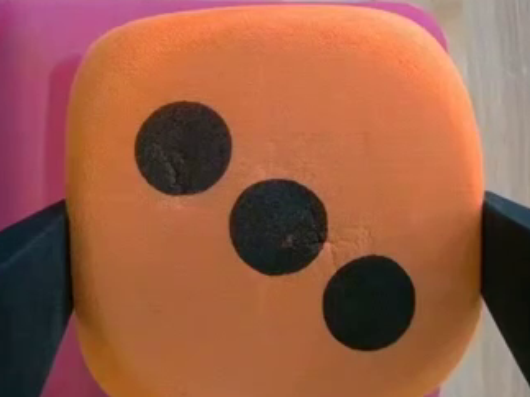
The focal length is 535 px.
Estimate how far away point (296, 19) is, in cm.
9.6
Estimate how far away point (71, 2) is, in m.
0.21
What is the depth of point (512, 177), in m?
0.26
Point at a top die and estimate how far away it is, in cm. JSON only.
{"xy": [274, 212], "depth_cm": 9.6}
